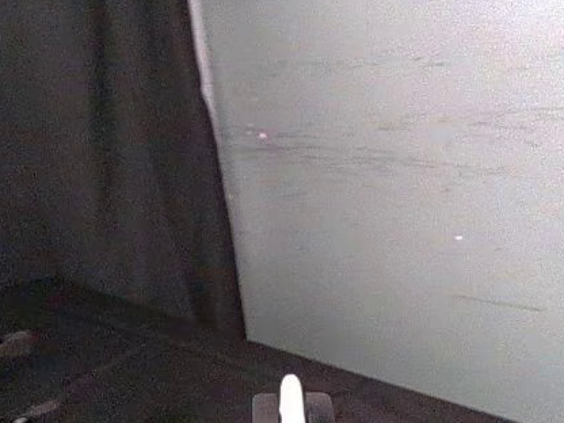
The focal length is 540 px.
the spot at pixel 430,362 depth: 837 millimetres
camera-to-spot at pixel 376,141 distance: 772 millimetres
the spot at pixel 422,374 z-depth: 853 millimetres
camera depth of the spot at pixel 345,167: 814 millimetres
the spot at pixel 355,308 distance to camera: 885 millimetres
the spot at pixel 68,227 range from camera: 856 millimetres
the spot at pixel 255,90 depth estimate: 863 millimetres
